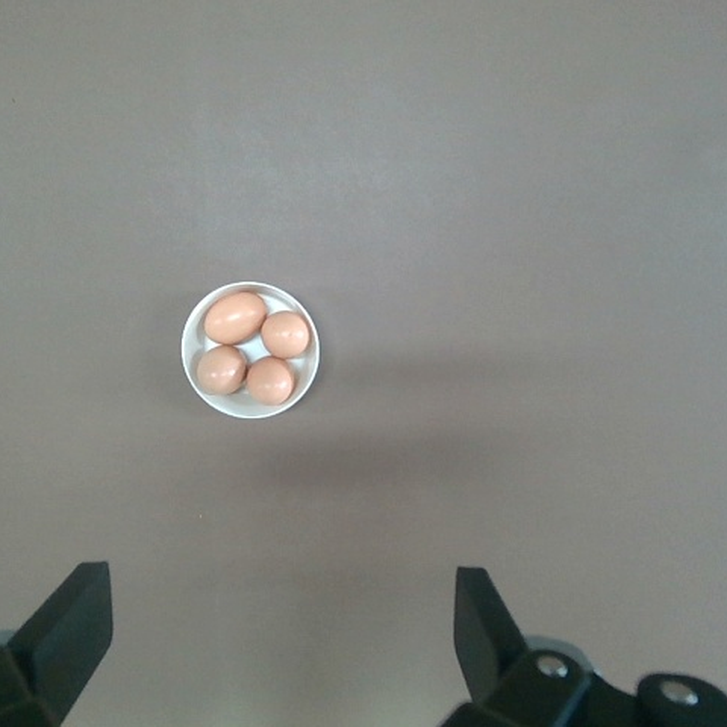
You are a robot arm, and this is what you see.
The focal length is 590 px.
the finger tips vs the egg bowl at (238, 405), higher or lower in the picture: lower
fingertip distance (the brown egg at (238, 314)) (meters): 0.367
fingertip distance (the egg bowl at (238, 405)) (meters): 0.365
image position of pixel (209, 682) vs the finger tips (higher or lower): lower
